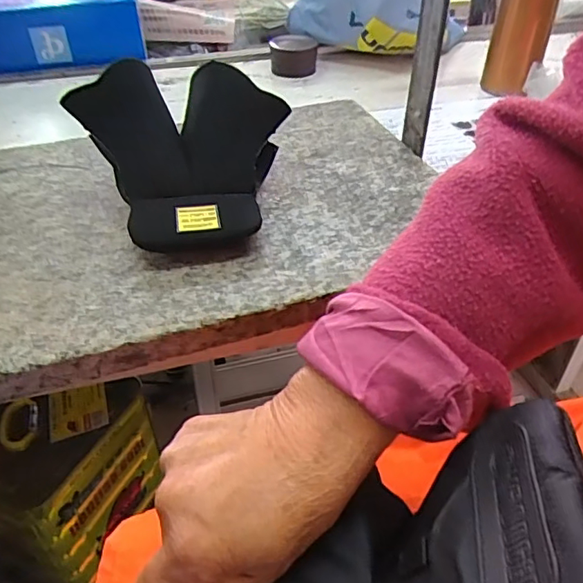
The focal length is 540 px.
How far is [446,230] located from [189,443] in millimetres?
156

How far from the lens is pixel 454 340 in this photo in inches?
9.21

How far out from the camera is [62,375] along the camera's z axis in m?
0.324

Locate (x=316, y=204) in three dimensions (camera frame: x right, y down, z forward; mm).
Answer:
(20, -71, 436)

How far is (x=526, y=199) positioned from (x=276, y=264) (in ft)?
0.589

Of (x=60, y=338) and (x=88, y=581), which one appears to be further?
(x=88, y=581)

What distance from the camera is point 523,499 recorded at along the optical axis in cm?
18.3

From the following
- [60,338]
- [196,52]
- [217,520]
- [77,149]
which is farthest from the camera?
[196,52]

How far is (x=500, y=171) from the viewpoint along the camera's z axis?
24.8cm

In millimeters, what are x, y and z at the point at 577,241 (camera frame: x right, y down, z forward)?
(133, -23, 250)

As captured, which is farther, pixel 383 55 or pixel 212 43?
pixel 212 43

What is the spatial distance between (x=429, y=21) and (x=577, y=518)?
398mm

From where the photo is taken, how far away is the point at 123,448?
0.783 meters

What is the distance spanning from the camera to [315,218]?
0.421 meters

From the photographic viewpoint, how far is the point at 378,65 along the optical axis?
0.761m

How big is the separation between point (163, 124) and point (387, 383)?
0.317m

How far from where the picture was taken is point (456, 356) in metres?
0.228

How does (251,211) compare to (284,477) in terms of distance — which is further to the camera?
(251,211)

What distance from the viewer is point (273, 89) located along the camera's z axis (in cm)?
74.1

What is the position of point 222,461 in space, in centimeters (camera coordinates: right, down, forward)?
(-3.0, 7.5, 23.7)

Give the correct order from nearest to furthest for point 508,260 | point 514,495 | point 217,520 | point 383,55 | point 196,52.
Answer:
point 514,495
point 217,520
point 508,260
point 383,55
point 196,52

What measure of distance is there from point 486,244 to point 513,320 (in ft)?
0.119

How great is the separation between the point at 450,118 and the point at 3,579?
0.970 meters
